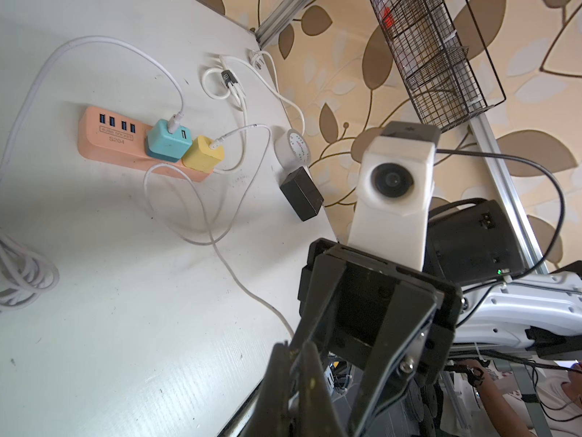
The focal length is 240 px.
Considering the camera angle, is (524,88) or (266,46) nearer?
(524,88)

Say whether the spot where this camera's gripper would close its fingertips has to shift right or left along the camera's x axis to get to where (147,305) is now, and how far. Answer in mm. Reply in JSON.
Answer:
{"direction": "left", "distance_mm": 168}

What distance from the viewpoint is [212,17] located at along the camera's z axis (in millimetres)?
576

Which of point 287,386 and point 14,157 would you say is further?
point 14,157

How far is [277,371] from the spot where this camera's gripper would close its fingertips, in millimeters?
20

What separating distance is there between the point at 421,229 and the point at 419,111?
0.51m

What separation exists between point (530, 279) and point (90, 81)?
61.0 cm

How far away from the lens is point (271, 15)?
0.71m

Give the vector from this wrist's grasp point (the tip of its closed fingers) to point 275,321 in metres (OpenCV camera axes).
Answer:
(-0.029, 0.119, 0.334)

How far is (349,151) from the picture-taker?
2.374 feet

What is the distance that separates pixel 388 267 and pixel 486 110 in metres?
0.55

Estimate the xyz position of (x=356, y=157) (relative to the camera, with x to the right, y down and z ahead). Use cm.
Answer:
(19.4, -16.9, 71.6)

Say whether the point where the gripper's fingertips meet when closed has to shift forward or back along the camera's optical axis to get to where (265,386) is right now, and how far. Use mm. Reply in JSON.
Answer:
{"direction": "back", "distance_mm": 24}

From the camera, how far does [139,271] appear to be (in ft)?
0.96

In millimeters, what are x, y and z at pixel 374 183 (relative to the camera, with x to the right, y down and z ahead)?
(52, -20, 151)

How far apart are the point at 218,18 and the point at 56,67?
16.98 inches

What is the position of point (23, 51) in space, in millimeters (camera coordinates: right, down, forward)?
(-296, -173, 273)

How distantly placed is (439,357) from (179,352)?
0.916 ft

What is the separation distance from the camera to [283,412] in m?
0.06

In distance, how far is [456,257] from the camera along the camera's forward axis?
21.1 centimetres

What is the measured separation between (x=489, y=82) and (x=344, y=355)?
25.18 inches

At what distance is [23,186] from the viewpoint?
0.24 m

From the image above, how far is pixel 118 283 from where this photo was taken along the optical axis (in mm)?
272

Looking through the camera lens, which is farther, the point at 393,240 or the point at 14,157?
the point at 14,157

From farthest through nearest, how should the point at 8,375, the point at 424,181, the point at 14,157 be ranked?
the point at 14,157
the point at 8,375
the point at 424,181

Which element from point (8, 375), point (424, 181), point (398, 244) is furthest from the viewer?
point (8, 375)

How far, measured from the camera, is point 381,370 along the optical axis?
10.8 centimetres
